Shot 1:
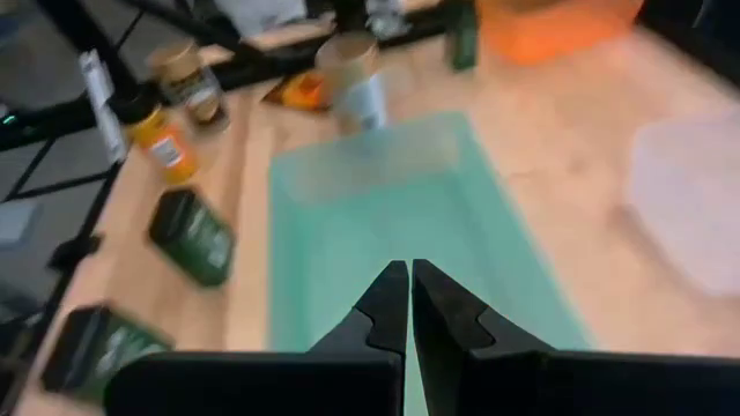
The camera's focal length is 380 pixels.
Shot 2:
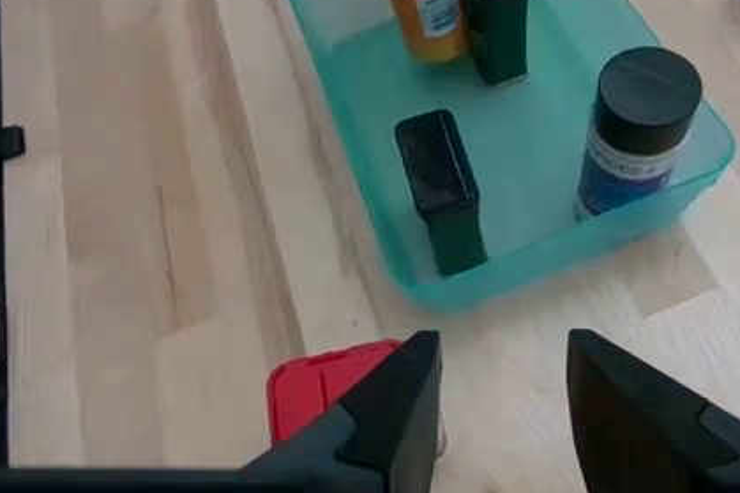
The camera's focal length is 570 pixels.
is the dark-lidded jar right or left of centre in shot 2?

Right

